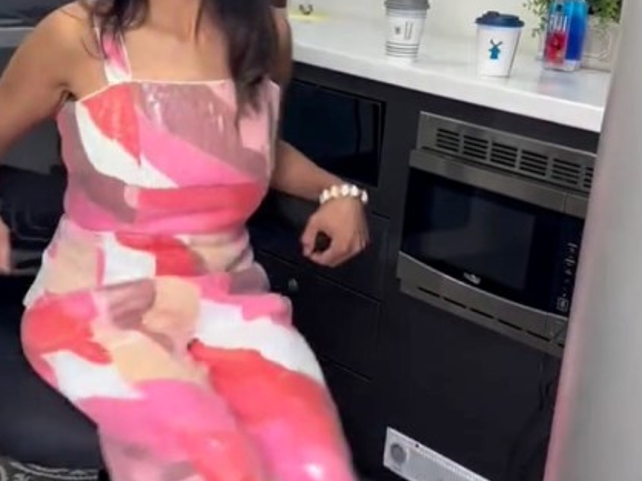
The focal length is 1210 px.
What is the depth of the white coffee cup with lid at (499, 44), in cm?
194.5
